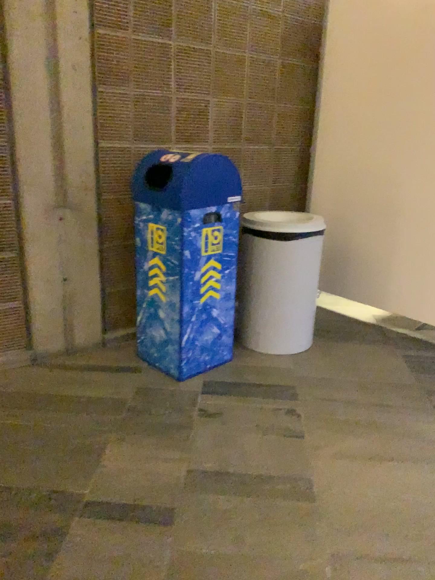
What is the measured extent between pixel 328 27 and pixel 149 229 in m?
1.77

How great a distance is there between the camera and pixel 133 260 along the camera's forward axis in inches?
101

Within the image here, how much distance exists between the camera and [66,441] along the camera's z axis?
185cm

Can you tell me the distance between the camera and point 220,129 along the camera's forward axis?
9.23 feet

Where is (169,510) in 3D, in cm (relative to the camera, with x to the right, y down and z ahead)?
(-15, 72, 154)

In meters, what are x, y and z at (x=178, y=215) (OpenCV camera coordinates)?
(-0.16, -0.30, 2.11)

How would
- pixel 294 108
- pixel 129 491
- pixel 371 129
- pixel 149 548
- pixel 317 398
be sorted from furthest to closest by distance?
1. pixel 294 108
2. pixel 371 129
3. pixel 317 398
4. pixel 129 491
5. pixel 149 548

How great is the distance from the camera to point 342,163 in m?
3.04

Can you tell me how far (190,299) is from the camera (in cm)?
224

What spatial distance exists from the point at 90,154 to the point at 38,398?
1.17 metres

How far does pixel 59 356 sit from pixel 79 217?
727 millimetres

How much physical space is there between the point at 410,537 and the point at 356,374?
107 cm

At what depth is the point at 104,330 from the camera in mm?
2680

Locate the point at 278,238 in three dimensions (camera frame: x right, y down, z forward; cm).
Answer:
(32, -24, 251)

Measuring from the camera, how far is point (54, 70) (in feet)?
7.02

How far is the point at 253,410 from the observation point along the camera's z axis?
214 centimetres

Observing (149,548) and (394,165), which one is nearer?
(149,548)

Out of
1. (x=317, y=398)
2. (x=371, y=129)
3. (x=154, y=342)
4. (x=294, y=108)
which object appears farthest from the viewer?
(x=294, y=108)

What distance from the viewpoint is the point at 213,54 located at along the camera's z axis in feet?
8.69

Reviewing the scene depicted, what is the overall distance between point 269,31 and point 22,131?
5.24 ft

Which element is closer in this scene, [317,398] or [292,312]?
[317,398]

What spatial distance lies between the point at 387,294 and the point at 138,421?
5.64 feet

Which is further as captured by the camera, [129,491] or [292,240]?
[292,240]
